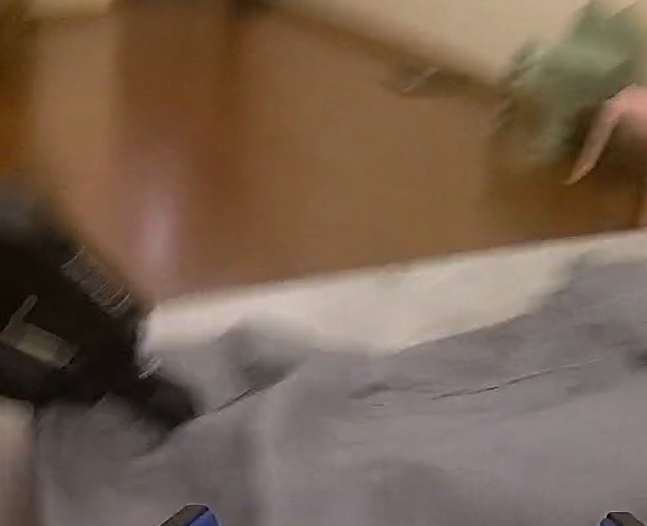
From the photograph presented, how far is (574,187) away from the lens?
2183 millimetres

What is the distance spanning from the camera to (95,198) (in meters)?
1.92

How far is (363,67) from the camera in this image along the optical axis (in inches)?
129.68

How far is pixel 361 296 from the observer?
413 mm

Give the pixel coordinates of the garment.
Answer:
(514, 435)

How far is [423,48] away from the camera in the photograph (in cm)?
336.2

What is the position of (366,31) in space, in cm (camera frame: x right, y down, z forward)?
(20.2, -122.3, 376.6)

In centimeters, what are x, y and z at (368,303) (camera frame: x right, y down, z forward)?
(2.5, 2.2, 40.8)

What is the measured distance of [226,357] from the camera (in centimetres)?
35.3

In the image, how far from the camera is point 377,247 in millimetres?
1733

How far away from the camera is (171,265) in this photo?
1.61 m
